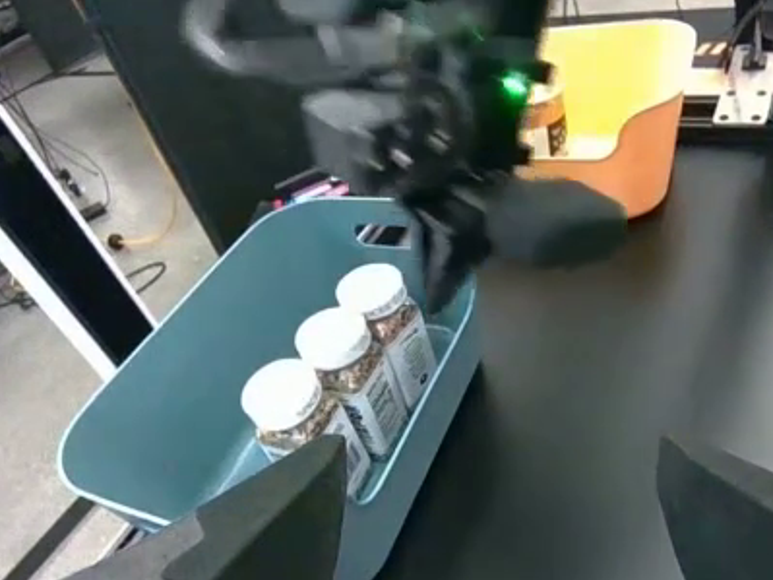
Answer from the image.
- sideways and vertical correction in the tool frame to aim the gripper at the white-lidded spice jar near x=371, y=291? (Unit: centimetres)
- 6.2 centimetres to the left, 5.1 centimetres down
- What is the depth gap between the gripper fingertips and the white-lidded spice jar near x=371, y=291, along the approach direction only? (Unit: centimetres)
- about 30.8 centimetres
